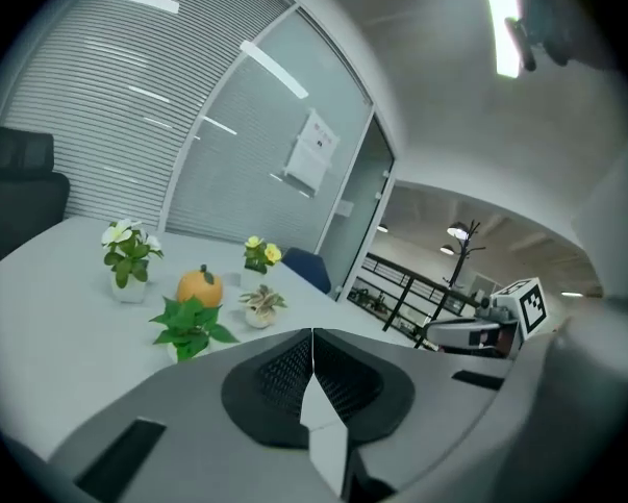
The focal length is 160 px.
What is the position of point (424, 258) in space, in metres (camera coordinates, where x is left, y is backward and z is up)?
(-2.496, -3.151, -0.165)

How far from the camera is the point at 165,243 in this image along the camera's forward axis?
45.9 cm

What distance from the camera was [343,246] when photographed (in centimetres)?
224.2

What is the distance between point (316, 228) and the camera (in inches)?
51.46

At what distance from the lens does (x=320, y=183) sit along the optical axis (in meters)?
1.145

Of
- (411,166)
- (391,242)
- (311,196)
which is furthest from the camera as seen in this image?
(391,242)

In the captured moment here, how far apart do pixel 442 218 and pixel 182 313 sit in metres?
3.558

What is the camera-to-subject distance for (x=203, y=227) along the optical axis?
27.86 inches

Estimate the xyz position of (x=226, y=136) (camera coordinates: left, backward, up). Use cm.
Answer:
(42.7, -61.0, 56.4)

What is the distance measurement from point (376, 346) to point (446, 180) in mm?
2519

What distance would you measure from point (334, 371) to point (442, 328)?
0.168 m

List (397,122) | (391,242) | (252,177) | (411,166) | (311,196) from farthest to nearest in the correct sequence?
(391,242) > (411,166) > (397,122) > (311,196) > (252,177)

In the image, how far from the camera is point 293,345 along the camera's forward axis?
80mm

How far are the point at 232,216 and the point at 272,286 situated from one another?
0.515m

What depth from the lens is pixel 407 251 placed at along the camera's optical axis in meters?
3.378

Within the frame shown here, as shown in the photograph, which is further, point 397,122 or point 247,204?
point 397,122

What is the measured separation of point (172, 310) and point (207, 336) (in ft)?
0.200

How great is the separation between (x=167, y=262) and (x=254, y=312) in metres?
0.337

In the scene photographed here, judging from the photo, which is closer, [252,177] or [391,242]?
[252,177]

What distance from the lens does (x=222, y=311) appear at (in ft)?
1.019

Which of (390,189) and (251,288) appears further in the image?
(390,189)

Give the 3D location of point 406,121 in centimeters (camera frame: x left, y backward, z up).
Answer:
(-139.7, -176.4, 195.4)

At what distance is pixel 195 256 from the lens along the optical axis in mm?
485
